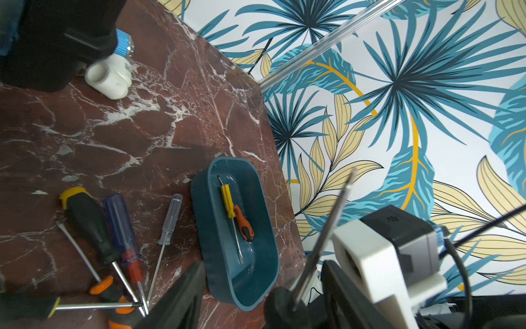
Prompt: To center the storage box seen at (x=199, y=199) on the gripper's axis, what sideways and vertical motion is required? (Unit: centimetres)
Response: Shift 10.9 cm to the left and 10.5 cm down.

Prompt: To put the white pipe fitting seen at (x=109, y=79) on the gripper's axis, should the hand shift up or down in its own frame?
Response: It's up in the gripper's frame.

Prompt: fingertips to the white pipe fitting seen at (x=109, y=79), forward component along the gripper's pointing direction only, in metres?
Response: That'd be 0.197 m.

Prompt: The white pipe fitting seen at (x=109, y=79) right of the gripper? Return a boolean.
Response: False

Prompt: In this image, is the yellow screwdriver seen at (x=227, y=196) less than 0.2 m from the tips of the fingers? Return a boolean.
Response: False

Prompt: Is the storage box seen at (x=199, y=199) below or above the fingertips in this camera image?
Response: In the camera image, the storage box seen at (x=199, y=199) is above the fingertips.

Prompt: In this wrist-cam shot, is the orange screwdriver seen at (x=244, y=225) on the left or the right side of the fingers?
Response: Left, judging by the image.

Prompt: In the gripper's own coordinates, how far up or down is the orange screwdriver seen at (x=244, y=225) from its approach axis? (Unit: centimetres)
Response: Move the gripper 21.2 cm down.

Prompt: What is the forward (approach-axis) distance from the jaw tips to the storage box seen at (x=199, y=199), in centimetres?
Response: Looks like 19.3 cm.

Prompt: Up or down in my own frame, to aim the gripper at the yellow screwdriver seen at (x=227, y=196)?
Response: Shift down.

